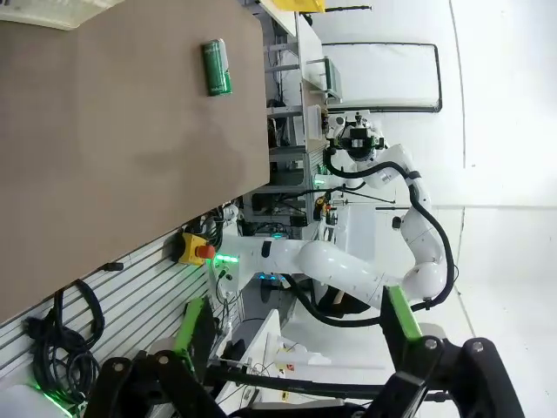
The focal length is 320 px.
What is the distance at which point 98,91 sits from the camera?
386mm

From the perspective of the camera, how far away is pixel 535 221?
3.617m

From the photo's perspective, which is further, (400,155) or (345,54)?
(345,54)

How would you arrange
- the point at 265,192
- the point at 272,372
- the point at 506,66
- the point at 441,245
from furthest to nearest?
the point at 506,66, the point at 265,192, the point at 272,372, the point at 441,245

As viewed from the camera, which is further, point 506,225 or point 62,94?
point 506,225

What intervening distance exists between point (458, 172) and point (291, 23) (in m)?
3.454

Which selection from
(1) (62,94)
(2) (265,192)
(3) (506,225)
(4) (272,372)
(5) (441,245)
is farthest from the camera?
(3) (506,225)

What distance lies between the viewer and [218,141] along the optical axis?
75.2cm

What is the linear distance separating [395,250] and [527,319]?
2156mm

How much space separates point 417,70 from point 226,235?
390.9 cm

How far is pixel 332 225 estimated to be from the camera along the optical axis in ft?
9.405

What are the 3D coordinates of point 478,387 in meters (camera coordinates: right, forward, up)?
(0.063, 0.075, -0.055)

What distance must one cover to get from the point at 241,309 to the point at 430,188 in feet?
12.147

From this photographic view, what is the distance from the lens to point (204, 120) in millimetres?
688

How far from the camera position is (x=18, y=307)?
267 mm

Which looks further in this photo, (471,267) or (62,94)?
(471,267)

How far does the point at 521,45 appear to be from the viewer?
308.0 centimetres

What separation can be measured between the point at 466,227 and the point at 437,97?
187.9 centimetres

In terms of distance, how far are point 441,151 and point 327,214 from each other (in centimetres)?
222.2

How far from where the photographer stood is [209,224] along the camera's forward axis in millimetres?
963

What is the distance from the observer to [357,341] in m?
3.436

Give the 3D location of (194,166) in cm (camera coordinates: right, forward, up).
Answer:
(-18.3, 65.7, 10.2)

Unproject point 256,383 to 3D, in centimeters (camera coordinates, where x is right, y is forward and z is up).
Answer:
(-5.0, 61.2, -36.5)
